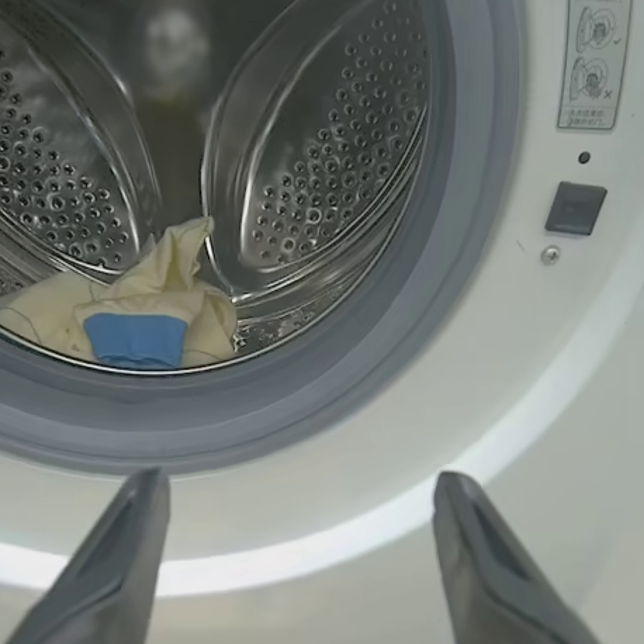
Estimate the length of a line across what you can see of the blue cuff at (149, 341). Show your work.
True span ~ 5.9 cm
Endpoints: (90, 340), (183, 343)
Apparent span = sqrt((183 - 90)**2 + (343 - 340)**2) = 93 px
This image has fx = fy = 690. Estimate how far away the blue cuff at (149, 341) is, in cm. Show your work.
Distance = focal length * true span / apparent span = 690 * 5.9 / 93 = 43.8 cm
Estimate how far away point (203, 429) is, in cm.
35.9
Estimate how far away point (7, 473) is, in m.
0.368
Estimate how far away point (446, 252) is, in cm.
31.0
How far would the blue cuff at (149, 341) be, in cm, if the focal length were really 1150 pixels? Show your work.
Distance = focal length * true span / apparent span = 1150 * 5.9 / 93 = 73.0 cm
